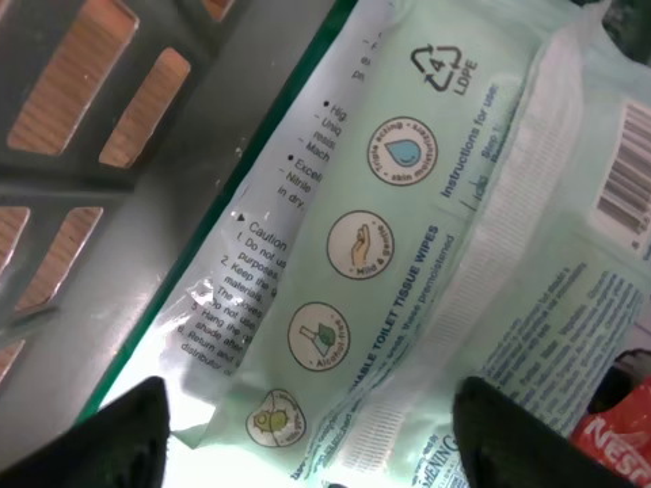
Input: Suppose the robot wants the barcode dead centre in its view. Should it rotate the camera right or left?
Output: Right.
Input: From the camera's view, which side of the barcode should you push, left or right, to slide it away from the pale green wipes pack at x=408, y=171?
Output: Left.
